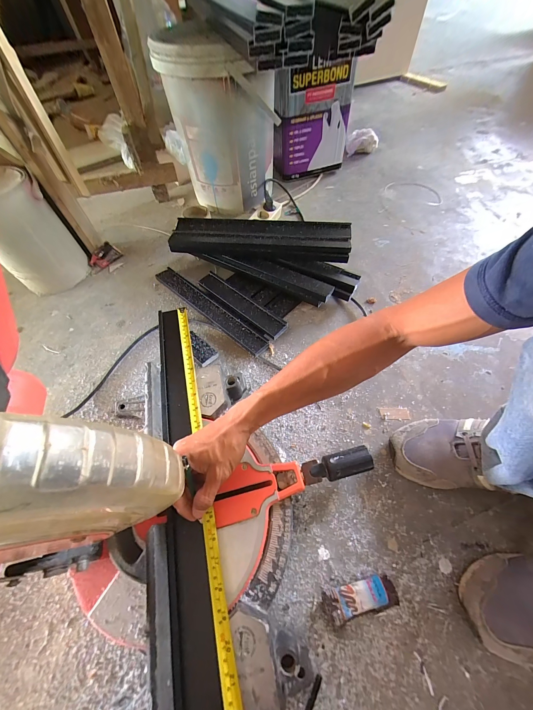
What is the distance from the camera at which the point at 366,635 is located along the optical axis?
0.350 metres

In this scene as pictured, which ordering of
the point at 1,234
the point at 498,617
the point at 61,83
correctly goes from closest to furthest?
the point at 498,617, the point at 1,234, the point at 61,83

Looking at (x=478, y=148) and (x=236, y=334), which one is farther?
(x=478, y=148)

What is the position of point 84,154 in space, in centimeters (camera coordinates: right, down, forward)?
(-79.8, -88.0, 115.0)

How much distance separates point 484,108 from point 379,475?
1579mm

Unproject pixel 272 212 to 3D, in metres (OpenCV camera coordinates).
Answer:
(0.018, -0.434, 0.799)

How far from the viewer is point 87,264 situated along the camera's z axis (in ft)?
2.384

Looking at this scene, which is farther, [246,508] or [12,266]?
[12,266]

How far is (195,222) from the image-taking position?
68.9 centimetres

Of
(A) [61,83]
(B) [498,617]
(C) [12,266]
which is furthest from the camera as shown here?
(A) [61,83]

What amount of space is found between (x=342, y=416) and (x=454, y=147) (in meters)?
1.208

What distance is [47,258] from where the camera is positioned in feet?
2.088

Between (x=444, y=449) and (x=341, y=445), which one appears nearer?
(x=444, y=449)

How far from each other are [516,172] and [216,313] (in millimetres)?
1105

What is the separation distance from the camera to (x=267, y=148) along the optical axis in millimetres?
773

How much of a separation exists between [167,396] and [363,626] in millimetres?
429

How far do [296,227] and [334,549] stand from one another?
2.243 ft

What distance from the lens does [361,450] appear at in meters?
0.419

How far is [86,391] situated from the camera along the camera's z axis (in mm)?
550

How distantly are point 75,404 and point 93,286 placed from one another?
346 millimetres

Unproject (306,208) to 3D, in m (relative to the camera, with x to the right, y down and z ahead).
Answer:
(0.133, -0.480, 0.862)

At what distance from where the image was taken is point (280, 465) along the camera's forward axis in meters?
0.400

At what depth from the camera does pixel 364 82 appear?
4.432 ft
